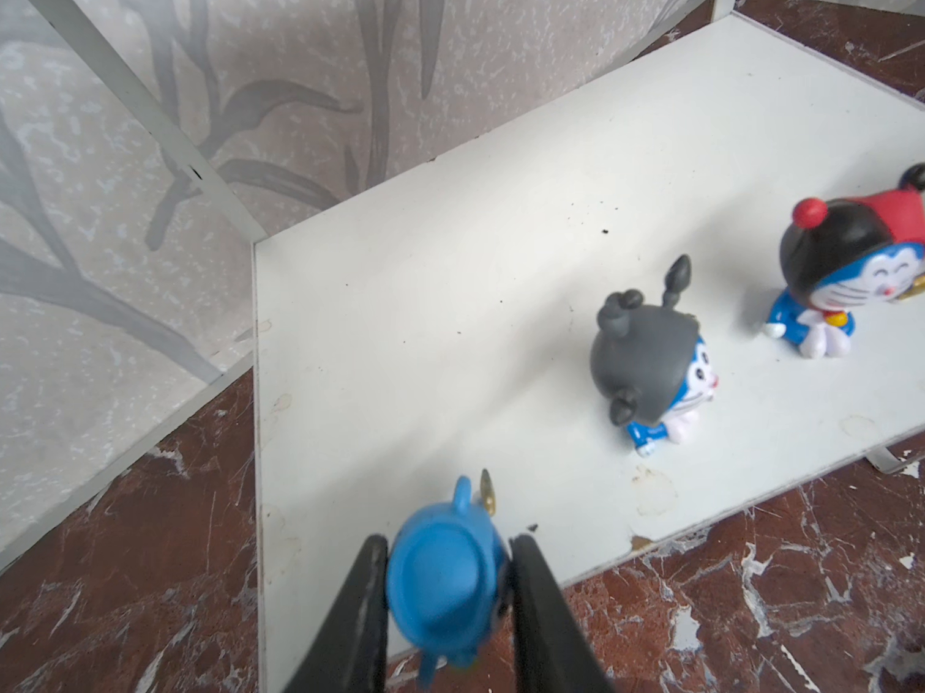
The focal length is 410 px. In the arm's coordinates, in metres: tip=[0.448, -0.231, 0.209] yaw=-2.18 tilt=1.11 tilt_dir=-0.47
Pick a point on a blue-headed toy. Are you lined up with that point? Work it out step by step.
Blue-headed toy: at (444, 588)
Going straight down, the gripper lands at: (450, 562)
Offset right in the picture ≈ 0.001 m
Offset up in the picture ≈ -0.005 m
Picture right, in the arm's axes = (cos(yaw), sin(yaw)) = (cos(-2.18), sin(-2.18)) = (-0.572, -0.820)
Picture up, in the arm's axes = (-sin(yaw), cos(yaw)) = (0.820, -0.572)
Move = offset right * picture right + offset up * picture up = 0.001 * (-0.572, -0.820) + (-0.005) * (0.820, -0.572) = (-0.005, 0.002) m
Goal = tip + move = (0.448, -0.231) + (-0.005, 0.002) = (0.443, -0.229) m
Distance to move = sqrt((-0.005)^2 + 0.002^2) = 0.005 m
Lined up (within 0.02 m)? 0.005 < 0.02, so yes
